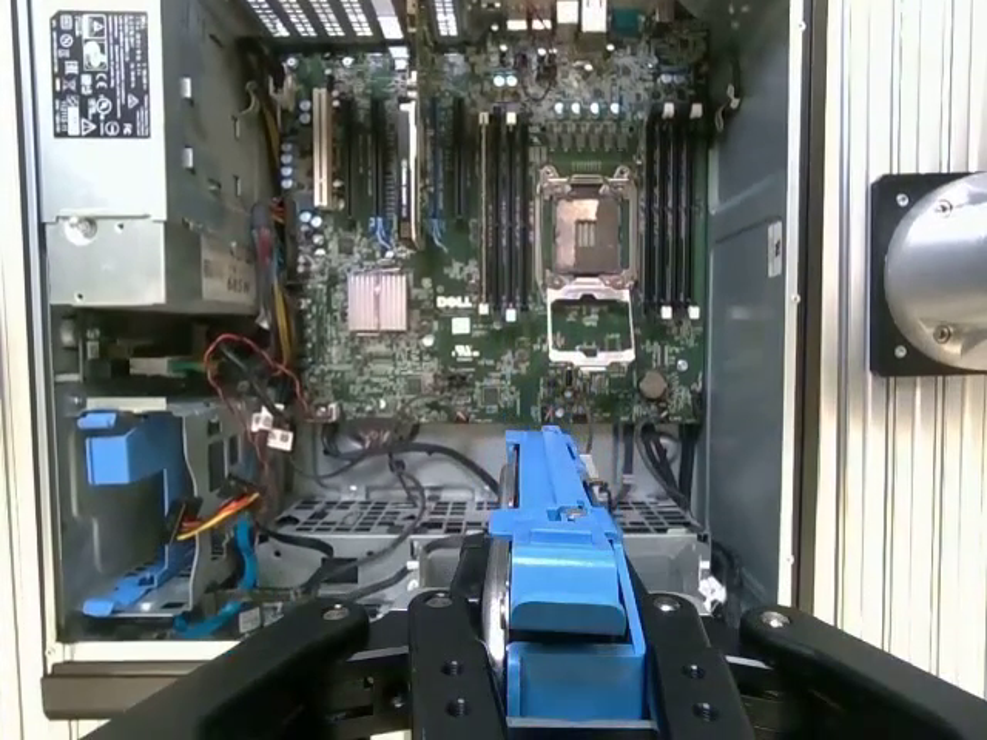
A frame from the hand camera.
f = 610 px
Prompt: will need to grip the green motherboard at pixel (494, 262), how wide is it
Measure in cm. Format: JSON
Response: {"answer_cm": 31.4}

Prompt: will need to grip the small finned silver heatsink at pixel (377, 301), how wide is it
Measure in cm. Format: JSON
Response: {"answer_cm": 4.5}

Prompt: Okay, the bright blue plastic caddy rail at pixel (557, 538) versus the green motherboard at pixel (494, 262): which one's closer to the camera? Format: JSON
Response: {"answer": "bright blue plastic caddy rail"}

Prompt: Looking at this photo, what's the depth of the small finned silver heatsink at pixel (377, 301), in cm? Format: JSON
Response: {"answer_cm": 45.3}

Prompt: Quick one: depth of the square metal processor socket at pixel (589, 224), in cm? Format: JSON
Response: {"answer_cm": 45.6}

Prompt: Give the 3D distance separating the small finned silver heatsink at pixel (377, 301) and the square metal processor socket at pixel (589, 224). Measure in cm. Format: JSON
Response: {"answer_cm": 17.1}

